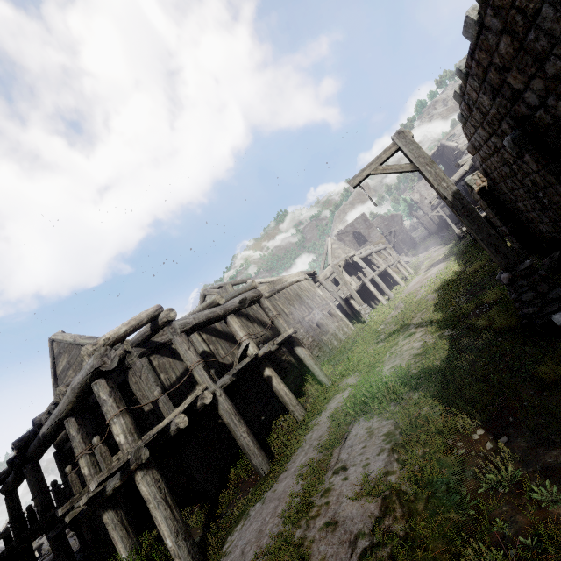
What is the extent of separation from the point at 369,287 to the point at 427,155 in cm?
1859

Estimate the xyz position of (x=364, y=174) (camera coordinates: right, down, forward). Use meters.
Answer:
(1.89, -2.38, 6.33)

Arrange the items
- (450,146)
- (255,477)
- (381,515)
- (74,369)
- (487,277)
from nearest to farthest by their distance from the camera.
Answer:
(381,515)
(255,477)
(487,277)
(74,369)
(450,146)

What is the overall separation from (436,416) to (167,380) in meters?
8.12

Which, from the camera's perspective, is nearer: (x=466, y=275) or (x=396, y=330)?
(x=396, y=330)

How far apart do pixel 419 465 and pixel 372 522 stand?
3.35ft

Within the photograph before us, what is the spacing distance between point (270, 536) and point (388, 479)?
7.09ft

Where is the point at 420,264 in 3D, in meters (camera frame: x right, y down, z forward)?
(18.71, -2.17, 37.53)

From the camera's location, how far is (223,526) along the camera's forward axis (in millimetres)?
6238

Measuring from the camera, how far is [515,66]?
493 centimetres

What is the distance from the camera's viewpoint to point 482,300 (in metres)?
8.55

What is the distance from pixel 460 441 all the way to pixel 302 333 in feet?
40.3

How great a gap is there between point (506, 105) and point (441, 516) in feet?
24.6

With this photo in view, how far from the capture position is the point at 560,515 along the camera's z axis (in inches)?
101

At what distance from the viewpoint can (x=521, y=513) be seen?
279cm

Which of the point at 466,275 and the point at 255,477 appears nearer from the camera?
the point at 255,477

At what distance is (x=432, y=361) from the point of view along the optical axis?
264 inches

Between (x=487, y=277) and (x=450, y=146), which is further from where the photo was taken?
(x=450, y=146)

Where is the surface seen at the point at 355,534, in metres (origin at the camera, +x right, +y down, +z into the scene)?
(0.94, 3.18, 3.51)

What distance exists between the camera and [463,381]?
17.2 ft

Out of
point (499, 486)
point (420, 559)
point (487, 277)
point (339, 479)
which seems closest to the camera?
point (420, 559)

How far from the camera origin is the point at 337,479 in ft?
15.9

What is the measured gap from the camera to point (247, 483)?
7.59 m
